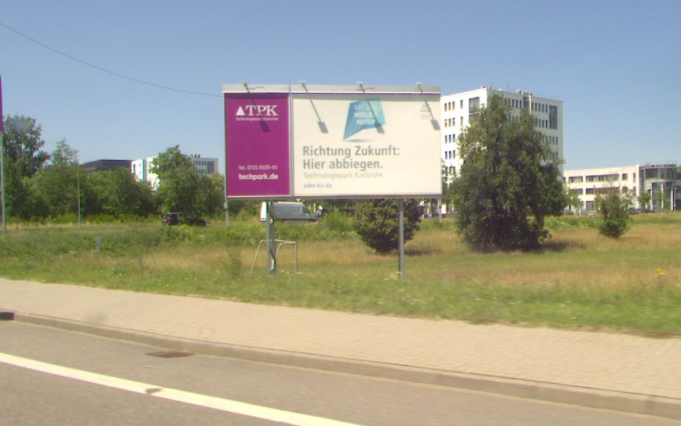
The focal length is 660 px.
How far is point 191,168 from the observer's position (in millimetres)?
68141

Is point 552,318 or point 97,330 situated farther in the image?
point 97,330

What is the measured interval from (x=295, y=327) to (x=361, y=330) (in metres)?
0.98

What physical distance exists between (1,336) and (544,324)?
7.52 meters

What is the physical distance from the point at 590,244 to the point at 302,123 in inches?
1664

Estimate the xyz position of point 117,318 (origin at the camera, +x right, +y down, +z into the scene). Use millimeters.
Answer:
(-3376, 1563, 10569)

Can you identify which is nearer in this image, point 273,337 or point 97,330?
point 273,337

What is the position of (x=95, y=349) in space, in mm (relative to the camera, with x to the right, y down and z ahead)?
(-3064, 1665, 8743)

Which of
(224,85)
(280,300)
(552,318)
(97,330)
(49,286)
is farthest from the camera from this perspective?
(224,85)

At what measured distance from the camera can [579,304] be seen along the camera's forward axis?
9131mm

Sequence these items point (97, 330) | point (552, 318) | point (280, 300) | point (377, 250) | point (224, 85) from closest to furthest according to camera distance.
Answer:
point (552, 318)
point (97, 330)
point (280, 300)
point (224, 85)
point (377, 250)

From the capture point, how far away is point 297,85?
2468 cm

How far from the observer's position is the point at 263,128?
976 inches

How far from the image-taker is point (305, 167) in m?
24.8

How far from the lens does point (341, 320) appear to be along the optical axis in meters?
9.53

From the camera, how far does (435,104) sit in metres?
24.7

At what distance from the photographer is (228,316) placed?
1029 cm

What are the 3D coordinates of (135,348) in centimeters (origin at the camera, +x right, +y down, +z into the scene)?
(-257, 166, 870)

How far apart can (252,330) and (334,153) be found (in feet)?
53.2

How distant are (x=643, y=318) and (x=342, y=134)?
58.3 feet

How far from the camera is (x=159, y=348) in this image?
8712 millimetres

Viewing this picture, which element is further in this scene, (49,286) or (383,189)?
(383,189)

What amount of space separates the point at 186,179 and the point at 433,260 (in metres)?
28.8
